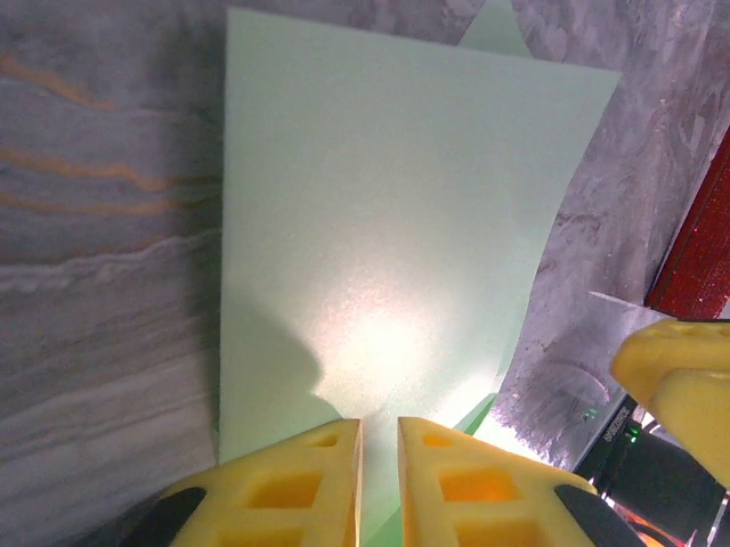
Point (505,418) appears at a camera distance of 16 cm.
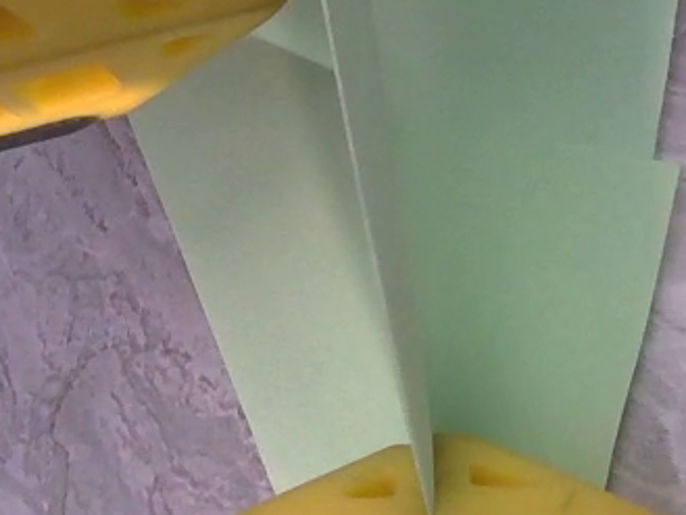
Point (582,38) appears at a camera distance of 9 cm.
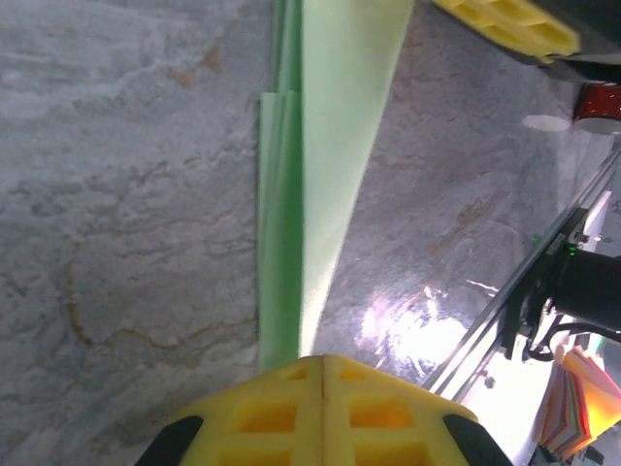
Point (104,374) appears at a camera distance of 7 cm.
